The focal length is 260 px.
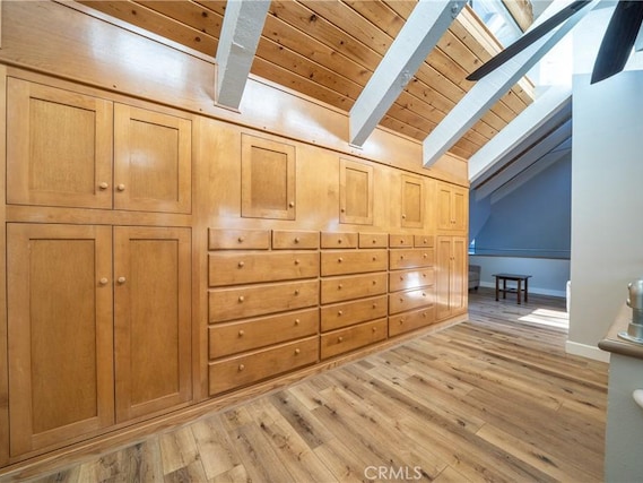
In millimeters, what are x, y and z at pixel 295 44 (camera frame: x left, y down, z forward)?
(196, -1421, 1839)

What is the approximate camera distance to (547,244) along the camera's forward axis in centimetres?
646

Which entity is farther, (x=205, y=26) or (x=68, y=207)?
(x=205, y=26)

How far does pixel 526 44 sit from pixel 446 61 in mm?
992

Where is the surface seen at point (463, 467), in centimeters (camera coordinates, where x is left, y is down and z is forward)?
(-71, 113, 132)

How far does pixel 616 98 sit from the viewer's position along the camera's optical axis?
100 inches

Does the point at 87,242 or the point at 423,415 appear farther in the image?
the point at 423,415

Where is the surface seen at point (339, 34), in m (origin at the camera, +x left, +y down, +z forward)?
(-0.12, -1.52, 1.89)

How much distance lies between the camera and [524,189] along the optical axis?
6.60 metres

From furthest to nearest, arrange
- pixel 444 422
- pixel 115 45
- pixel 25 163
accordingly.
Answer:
pixel 444 422, pixel 115 45, pixel 25 163

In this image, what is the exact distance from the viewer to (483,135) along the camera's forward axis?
11.6 ft

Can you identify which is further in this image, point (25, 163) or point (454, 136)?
point (454, 136)

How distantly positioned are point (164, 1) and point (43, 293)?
171 cm

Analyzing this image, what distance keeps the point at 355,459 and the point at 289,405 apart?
58 cm

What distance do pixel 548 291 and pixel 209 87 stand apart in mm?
7046

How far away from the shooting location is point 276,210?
6.40ft

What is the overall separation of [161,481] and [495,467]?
164 cm

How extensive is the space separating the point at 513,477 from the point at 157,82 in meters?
2.82

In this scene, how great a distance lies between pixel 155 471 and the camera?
123 centimetres

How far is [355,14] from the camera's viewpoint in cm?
183

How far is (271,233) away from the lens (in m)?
1.90

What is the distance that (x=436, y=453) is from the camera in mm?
1406

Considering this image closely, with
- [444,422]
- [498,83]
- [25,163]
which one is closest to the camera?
[25,163]
